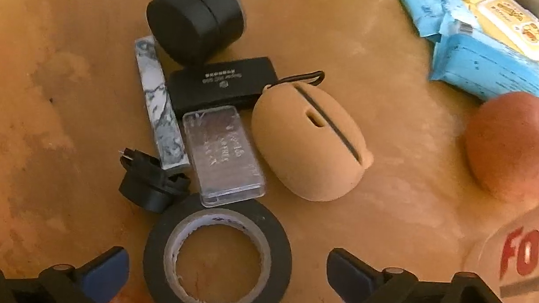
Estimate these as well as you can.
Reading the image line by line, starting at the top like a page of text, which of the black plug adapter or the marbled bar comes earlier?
the marbled bar
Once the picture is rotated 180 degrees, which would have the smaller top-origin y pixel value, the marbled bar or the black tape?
the black tape
